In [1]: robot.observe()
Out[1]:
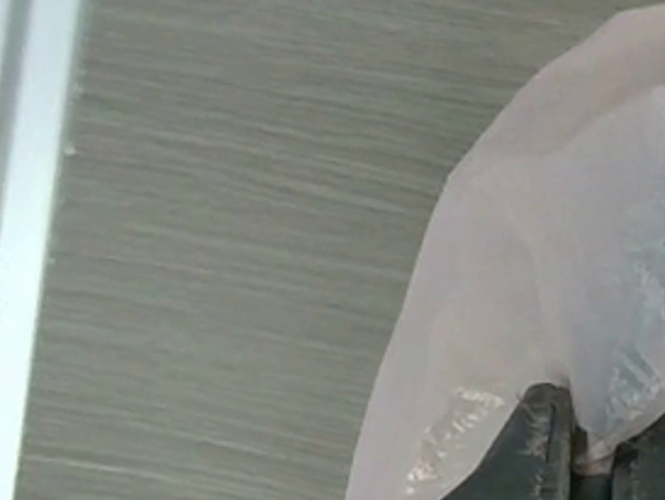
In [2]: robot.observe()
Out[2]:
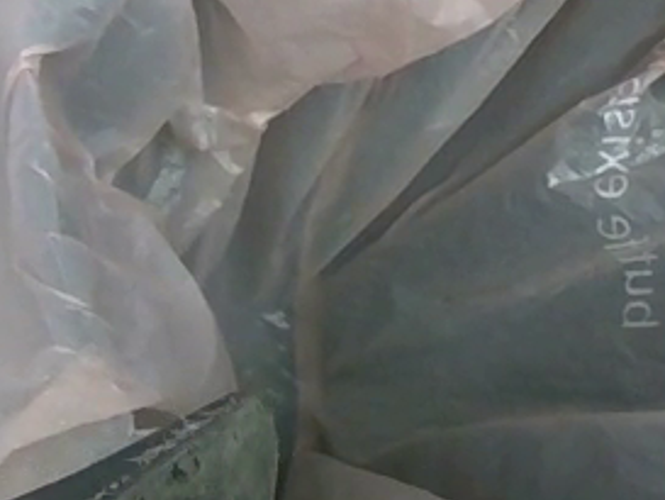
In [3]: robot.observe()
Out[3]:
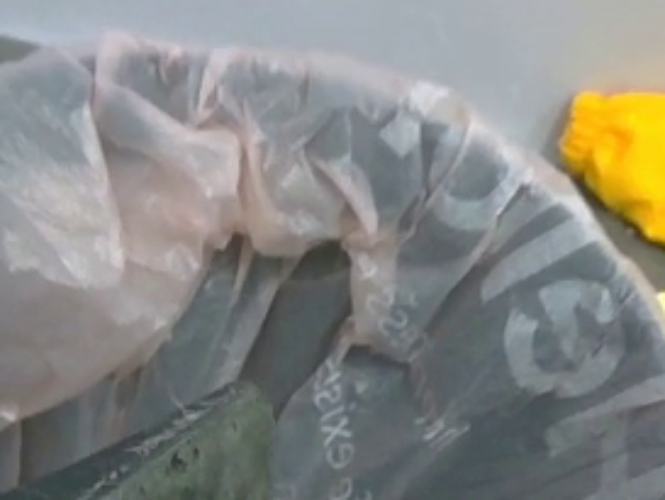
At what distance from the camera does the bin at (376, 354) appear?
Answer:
33.9 cm.
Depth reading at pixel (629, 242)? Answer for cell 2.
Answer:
29.1 cm, roughly.
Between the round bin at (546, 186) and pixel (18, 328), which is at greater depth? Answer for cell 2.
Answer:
It would be the round bin at (546, 186).
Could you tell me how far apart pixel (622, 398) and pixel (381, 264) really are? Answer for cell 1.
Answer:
Approximately 29.7 cm.
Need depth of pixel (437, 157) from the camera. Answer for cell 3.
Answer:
Somewhere near 32.6 cm.
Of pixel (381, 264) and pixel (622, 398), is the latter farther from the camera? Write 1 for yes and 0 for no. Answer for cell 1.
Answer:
0
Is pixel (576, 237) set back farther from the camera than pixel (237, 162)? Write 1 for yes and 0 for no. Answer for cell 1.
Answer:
0
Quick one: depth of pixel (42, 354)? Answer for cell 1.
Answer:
45.6 cm, roughly.
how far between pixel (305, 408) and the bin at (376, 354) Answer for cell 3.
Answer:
Around 2.9 cm.
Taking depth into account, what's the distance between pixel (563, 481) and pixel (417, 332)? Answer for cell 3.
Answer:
Looks like 6.9 cm.
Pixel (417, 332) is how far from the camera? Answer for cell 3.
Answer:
It's about 33.1 cm away.
